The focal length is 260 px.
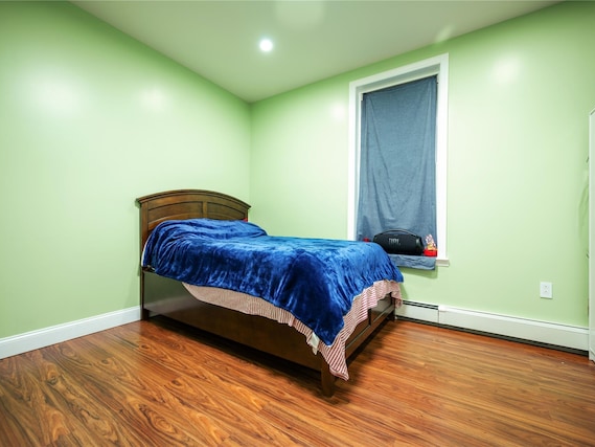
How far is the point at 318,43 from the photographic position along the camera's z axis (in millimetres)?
2513

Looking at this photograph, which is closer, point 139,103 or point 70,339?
point 70,339

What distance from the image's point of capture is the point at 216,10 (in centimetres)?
212

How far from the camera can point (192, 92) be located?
9.88ft

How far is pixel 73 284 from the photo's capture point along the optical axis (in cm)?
206

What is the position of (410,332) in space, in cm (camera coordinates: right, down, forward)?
(97, 94, 231)

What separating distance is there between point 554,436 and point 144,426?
1811 millimetres

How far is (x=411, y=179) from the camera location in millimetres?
2639

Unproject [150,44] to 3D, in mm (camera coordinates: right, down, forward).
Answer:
(-1461, -1766, 2556)

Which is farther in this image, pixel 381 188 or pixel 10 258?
pixel 381 188

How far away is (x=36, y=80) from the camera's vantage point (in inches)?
73.3

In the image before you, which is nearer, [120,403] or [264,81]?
[120,403]

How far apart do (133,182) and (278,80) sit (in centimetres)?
203

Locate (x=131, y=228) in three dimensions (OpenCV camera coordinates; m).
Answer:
(-1.57, 0.05, 2.43)

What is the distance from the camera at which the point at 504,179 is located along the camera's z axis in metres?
2.25

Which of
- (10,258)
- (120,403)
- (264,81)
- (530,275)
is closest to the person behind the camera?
(120,403)

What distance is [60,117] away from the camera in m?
1.98

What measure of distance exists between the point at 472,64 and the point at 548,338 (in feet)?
7.63

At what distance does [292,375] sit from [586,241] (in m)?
2.33

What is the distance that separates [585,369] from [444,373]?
93cm

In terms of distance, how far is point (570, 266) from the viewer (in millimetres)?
2045

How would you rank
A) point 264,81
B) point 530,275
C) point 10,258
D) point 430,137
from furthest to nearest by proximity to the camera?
point 264,81, point 430,137, point 530,275, point 10,258

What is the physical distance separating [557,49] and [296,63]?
2175 mm
